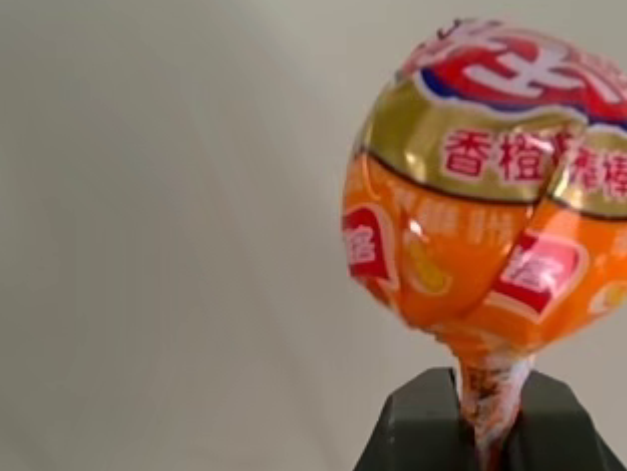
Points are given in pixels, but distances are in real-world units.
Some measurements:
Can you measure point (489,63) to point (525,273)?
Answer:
2.1 cm
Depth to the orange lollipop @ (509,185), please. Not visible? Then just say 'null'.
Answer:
6.7 cm
